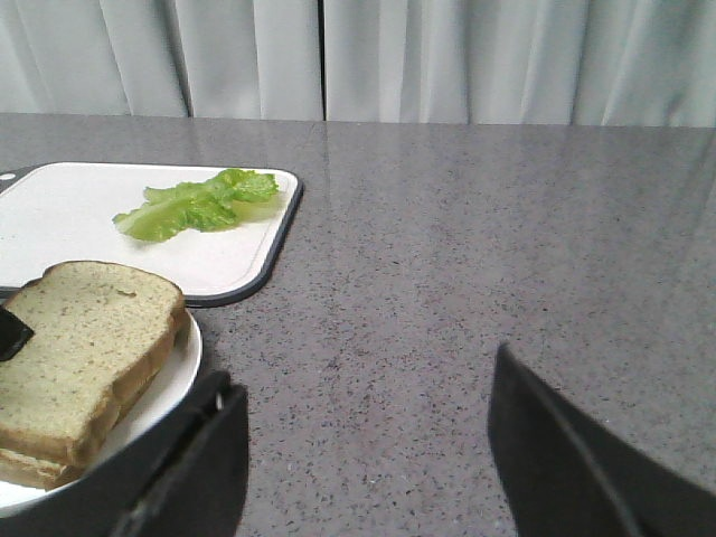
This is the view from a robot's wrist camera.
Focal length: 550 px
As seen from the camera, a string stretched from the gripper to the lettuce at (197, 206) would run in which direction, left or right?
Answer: Left.
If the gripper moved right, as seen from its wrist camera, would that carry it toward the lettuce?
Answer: No.
